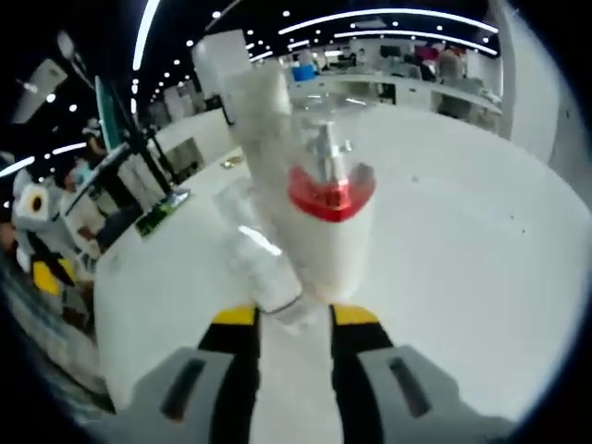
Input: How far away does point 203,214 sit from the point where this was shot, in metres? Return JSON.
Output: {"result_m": 0.321}
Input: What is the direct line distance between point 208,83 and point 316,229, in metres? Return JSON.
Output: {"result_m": 4.780}
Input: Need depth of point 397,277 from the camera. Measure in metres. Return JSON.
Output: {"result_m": 0.170}
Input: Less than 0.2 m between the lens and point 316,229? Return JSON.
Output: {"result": true}
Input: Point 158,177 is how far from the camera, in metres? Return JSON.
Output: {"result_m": 0.598}
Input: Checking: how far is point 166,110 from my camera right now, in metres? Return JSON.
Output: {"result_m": 3.565}
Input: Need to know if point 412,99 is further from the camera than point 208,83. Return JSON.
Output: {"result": false}
